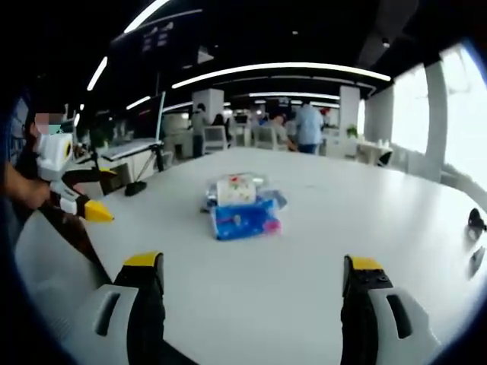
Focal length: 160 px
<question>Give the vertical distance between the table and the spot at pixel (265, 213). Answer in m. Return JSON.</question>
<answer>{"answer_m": 0.027}</answer>
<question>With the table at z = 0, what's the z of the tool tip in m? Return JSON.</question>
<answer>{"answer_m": 0.115}</answer>
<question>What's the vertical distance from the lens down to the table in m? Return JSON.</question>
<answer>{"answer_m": 0.215}</answer>
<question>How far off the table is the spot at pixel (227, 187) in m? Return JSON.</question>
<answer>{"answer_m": 0.082}</answer>
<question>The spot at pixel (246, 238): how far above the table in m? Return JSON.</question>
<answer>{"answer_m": 0.000}</answer>
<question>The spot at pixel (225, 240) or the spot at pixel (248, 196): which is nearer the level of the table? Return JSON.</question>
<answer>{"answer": "spot at pixel (225, 240)"}</answer>
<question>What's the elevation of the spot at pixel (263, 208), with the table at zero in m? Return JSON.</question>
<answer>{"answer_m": 0.034}</answer>
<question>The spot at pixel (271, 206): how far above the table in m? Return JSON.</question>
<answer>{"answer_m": 0.040}</answer>
